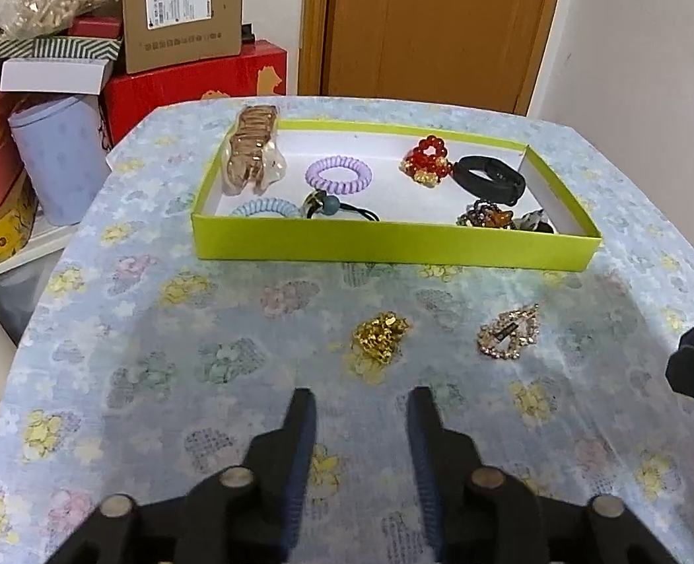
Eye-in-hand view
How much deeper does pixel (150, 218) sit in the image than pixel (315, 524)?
It's 13.4 cm farther away.
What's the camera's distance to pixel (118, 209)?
The camera is 28.4 cm from pixel (118, 209).
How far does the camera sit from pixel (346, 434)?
17.3 cm, roughly.
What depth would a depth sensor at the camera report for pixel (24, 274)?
It's 66.4 cm away.
